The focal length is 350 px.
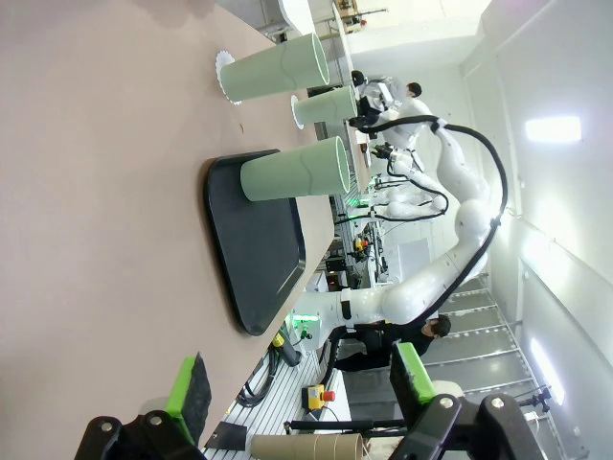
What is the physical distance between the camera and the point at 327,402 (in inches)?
41.76

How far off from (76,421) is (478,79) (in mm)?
5111

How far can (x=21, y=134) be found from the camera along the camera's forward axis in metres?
0.185

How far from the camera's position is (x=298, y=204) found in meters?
0.810

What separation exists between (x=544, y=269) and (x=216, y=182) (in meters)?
3.708

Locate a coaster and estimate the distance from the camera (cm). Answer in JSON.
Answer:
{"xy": [224, 59], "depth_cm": 51.9}

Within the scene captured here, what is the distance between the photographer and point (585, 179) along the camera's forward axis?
205.8 centimetres

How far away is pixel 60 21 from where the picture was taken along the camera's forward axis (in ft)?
0.684

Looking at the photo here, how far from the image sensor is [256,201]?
57.7 centimetres

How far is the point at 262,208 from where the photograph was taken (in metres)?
0.603

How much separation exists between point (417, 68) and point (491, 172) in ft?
5.908

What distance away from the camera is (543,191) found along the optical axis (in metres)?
2.867

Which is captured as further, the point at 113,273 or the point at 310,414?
the point at 310,414

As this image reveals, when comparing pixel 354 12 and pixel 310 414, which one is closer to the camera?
pixel 310 414

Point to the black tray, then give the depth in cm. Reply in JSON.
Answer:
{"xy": [254, 244], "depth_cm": 55.0}

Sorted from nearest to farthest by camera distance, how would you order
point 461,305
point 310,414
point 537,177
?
point 310,414, point 537,177, point 461,305

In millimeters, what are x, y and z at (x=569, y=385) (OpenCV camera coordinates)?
(2524, 1451, 2381)

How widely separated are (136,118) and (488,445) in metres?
0.375

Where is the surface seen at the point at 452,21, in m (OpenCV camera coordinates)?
(1.692, -2.429, 3.205)
